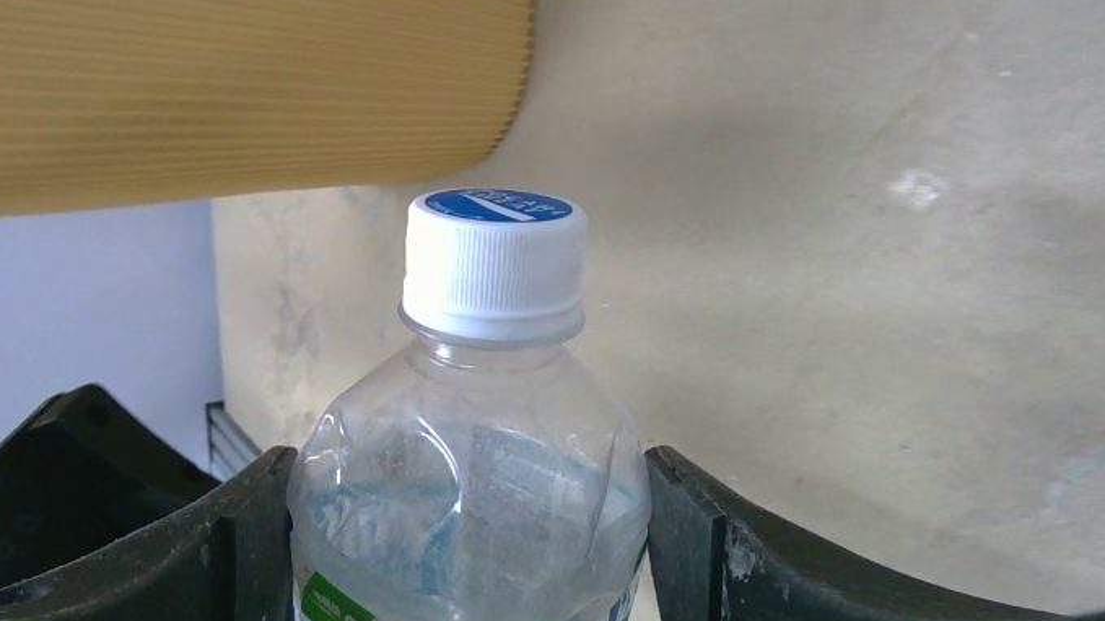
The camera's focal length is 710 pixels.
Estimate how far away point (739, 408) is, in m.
0.23
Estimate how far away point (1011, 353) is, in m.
0.17
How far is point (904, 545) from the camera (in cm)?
19.4
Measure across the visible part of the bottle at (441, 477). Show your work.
Real size: about 6.5 cm
Endpoints: (292, 477), (645, 477)
Apparent size = 645 - 292 = 353 px
